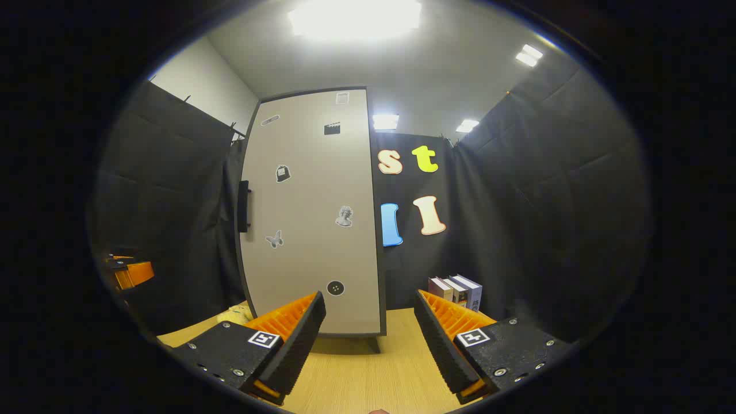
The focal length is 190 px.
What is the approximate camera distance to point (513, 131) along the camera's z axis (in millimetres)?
595

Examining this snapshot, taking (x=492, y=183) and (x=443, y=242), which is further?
(x=443, y=242)

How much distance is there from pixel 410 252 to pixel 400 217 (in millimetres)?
276

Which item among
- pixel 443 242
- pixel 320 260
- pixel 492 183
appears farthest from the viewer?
pixel 443 242

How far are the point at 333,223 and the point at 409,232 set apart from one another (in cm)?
77.7

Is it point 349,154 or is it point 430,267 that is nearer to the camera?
point 349,154

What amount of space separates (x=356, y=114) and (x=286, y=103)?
0.979 ft

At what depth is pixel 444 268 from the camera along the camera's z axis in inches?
41.80

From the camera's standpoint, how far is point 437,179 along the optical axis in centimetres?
130.0

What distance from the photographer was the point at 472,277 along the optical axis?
0.879m

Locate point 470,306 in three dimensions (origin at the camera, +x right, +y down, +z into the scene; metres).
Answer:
(0.326, 0.347, 0.449)

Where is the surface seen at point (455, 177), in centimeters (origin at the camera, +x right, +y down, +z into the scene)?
(61.9, -27.4, 118.5)

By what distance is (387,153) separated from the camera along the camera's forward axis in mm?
1375

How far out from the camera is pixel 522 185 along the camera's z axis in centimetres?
59.4

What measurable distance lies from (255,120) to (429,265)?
4.187ft

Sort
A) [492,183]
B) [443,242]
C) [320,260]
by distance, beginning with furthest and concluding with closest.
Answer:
[443,242] → [492,183] → [320,260]

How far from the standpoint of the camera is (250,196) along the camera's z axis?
50.9 cm

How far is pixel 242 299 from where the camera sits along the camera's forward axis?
0.959 m

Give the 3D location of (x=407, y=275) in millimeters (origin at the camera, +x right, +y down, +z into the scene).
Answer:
(241, 453, 1066)

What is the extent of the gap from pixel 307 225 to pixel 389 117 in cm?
266.1

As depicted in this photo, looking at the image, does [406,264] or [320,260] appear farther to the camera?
[406,264]

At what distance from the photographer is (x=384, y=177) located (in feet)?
4.282

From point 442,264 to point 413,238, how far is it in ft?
0.926
